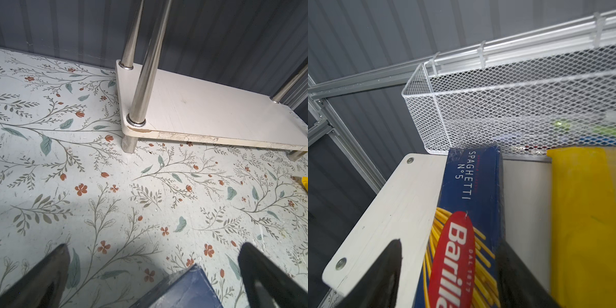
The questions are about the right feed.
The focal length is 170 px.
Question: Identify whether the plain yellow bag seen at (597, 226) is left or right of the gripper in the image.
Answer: right

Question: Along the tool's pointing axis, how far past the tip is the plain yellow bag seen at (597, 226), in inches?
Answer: 1.2 in

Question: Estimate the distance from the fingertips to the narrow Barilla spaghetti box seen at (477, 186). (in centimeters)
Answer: 8.6 cm

